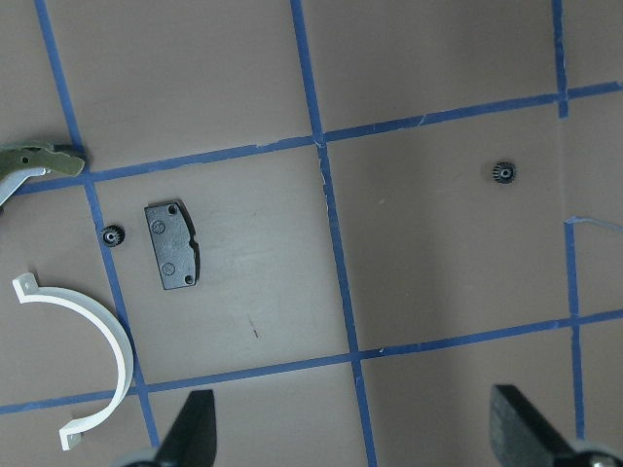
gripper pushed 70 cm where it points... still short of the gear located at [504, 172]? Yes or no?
no
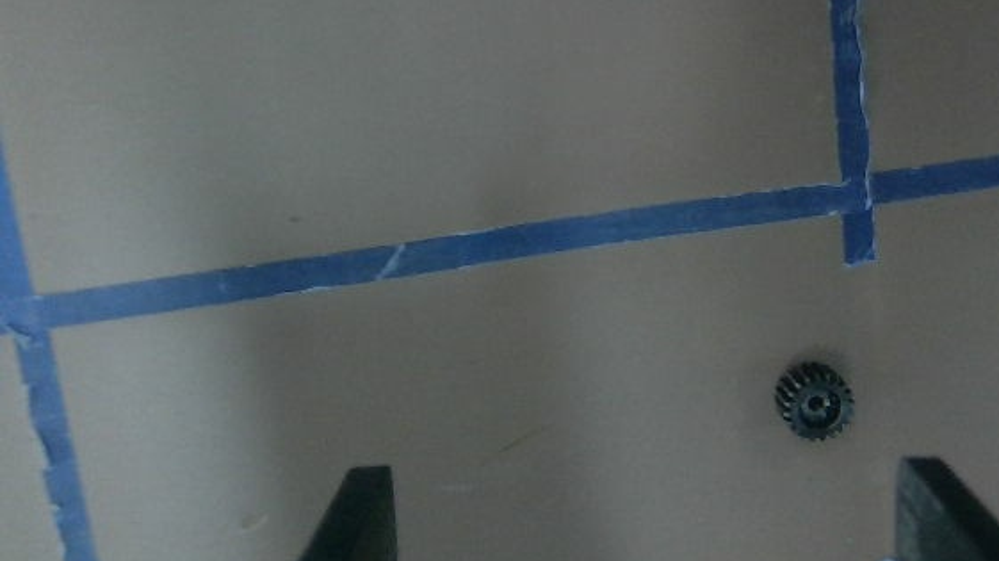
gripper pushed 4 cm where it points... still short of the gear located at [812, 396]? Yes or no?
yes
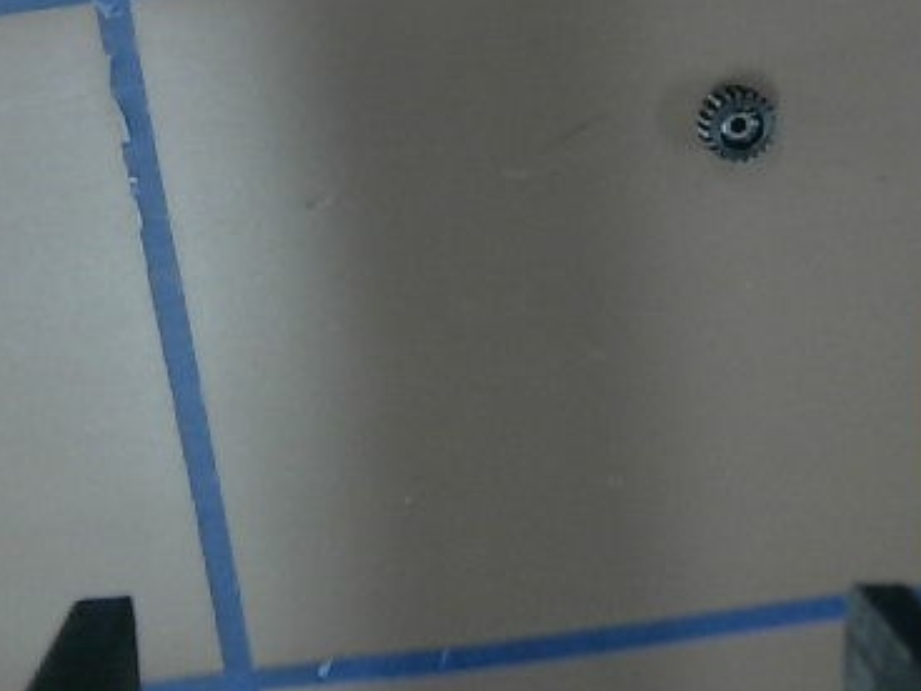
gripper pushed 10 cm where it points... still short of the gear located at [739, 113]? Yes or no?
yes
